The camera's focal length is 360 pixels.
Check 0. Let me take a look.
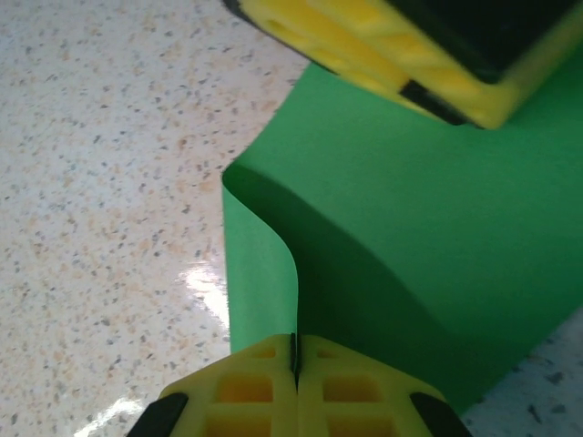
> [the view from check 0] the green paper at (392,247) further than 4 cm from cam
yes
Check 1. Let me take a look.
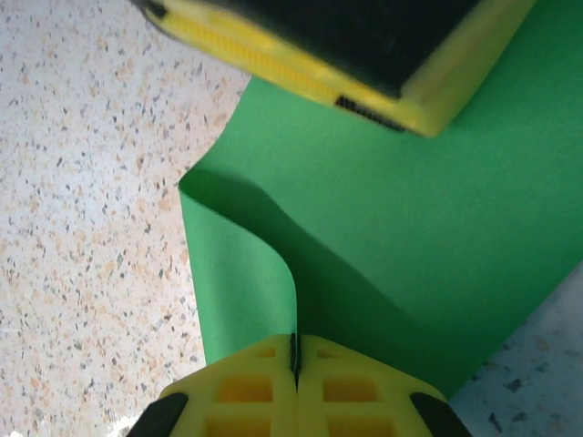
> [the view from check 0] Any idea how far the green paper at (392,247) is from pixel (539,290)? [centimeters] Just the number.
3.6
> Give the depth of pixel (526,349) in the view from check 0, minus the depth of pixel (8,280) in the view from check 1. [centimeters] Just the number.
-7.7
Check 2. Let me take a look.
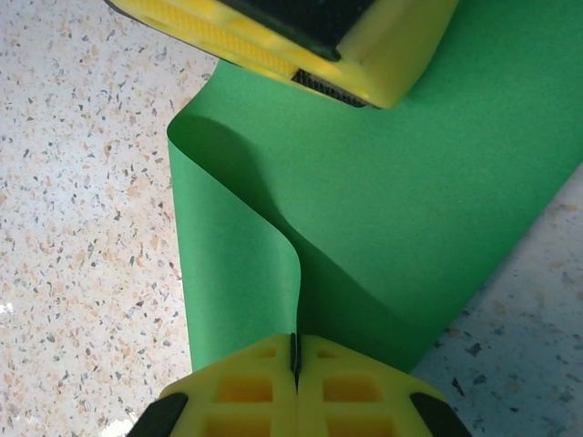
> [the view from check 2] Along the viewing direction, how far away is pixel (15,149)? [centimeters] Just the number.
15.1
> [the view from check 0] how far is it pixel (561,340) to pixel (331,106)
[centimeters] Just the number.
8.7
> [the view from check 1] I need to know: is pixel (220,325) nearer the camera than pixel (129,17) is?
yes
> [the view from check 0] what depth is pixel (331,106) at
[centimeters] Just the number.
11.0
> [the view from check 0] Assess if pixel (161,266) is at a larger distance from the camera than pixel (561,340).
yes
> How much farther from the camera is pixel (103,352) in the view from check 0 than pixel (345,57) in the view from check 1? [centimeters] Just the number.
10.1
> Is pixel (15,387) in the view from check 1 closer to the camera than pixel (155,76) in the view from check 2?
no
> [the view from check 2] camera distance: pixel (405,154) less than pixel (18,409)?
yes
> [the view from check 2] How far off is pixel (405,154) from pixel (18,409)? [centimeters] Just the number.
17.9
